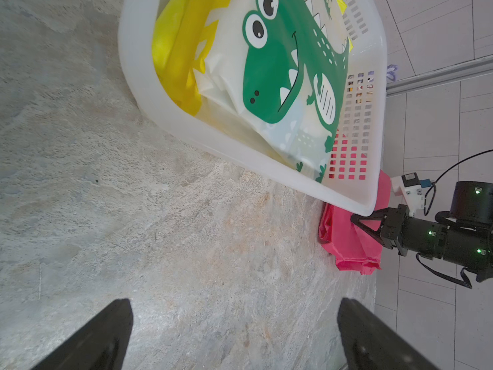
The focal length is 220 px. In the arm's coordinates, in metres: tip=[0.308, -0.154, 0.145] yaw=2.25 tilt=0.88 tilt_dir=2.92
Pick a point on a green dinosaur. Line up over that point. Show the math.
Green dinosaur: pixel (284, 33)
Where the gripper would land: (131, 243)
Offset right in the image ~ 0.095 m
Offset up in the image ~ 0.170 m
Image right, in the arm's axes = (cos(yaw), sin(yaw)) = (cos(2.25), sin(2.25)) = (-0.628, 0.778)
Image up, in the arm's axes = (-sin(yaw), cos(yaw)) = (-0.778, -0.628)
Move = offset right * image right + offset up * image up = 0.095 * (-0.628, 0.778) + 0.170 * (-0.778, -0.628) = (-0.192, -0.033) m
Goal = tip + move = (0.308, -0.154) + (-0.192, -0.033) = (0.116, -0.187) m
Length of the move = sqrt((-0.192)**2 + (-0.033)**2) = 0.195 m
Lined up already (within 0.02 m)? 0.195 >= 0.02, so no
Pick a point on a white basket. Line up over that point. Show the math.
White basket: pixel (348, 187)
Where the gripper would land: (131, 243)
Offset right in the image ~ 0.281 m
Offset up in the image ~ 0.041 m
Image right, in the arm's axes = (cos(yaw), sin(yaw)) = (cos(2.25), sin(2.25)) = (-0.628, 0.778)
Image up, in the arm's axes = (-sin(yaw), cos(yaw)) = (-0.778, -0.628)
Move = offset right * image right + offset up * image up = 0.281 * (-0.628, 0.778) + 0.041 * (-0.778, -0.628) = (-0.208, 0.193) m
Goal = tip + move = (0.308, -0.154) + (-0.208, 0.193) = (0.100, 0.039) m
Length of the move = sqrt((-0.208)**2 + 0.193**2) = 0.284 m
Lined up already (within 0.02 m)? 0.284 >= 0.02, so no
